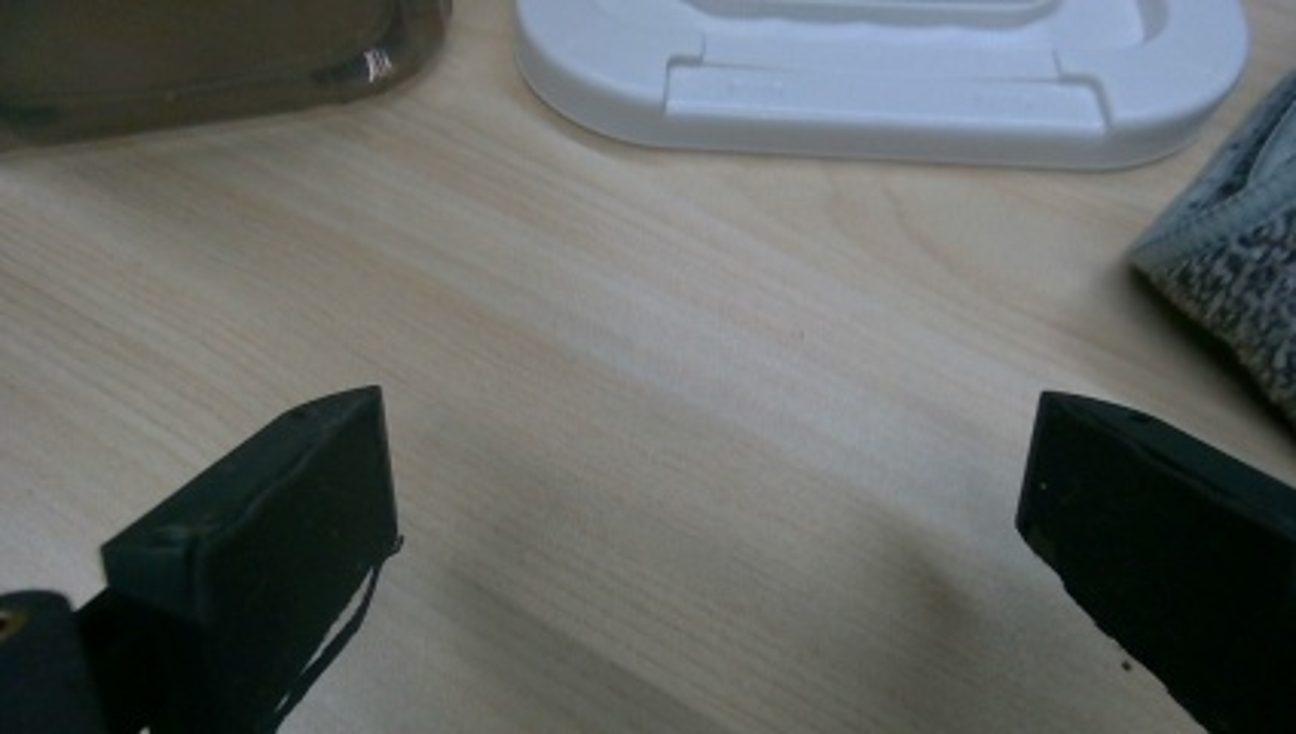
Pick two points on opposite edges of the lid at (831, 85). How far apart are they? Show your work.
Real size ~ 15.0 cm
Opposite edges: (533, 85), (1230, 85)
Size in pixels = 1230 - 533 = 697 px
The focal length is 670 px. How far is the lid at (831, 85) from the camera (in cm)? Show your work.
Depth = focal length * real size / size in pixels = 670 * 15.0 / 697 = 14.4 cm
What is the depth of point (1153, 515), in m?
0.07
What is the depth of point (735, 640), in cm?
10.5
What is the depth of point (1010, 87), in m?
0.14
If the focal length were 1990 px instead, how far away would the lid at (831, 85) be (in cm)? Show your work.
Depth = focal length * real size / size in pixels = 1990 * 15.0 / 697 = 42.8 cm
